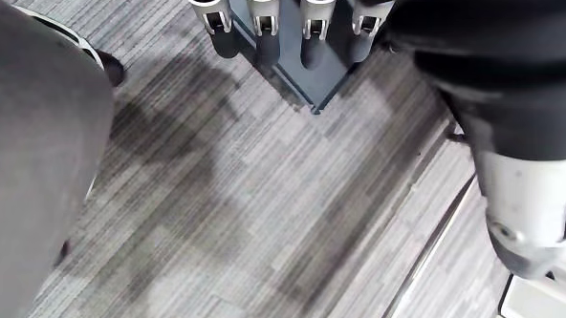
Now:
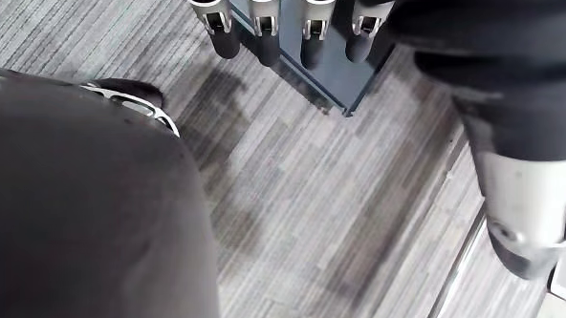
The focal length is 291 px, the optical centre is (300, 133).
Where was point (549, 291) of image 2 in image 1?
[499, 314]
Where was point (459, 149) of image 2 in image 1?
[425, 164]
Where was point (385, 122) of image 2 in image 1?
[356, 127]
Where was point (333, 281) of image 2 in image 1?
[286, 283]
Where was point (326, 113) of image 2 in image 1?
[297, 110]
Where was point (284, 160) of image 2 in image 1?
[248, 154]
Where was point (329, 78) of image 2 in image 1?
[301, 73]
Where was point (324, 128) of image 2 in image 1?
[294, 125]
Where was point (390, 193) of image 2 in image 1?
[354, 199]
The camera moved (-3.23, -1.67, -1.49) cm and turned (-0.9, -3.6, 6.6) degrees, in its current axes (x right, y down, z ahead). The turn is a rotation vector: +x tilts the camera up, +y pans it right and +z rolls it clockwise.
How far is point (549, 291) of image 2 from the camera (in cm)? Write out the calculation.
Same point in image 1: (499, 314)
Lens distortion: small
With the camera's turn undone = (499, 314) rotated by (0.9, 3.6, -6.6) degrees = (545, 290)
Shift in x = 545 − 549 = -4 px, too small to triangulate
Depth by eye ≈ 118.8 cm
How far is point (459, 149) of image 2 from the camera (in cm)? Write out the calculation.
Same point in image 1: (425, 164)
Lens distortion: small
With the camera's turn undone = (425, 164) rotated by (0.9, 3.6, -6.6) degrees = (450, 144)
Shift in x = 450 − 459 = -9 px, too small to triangulate
Depth by eye ≈ 88.4 cm
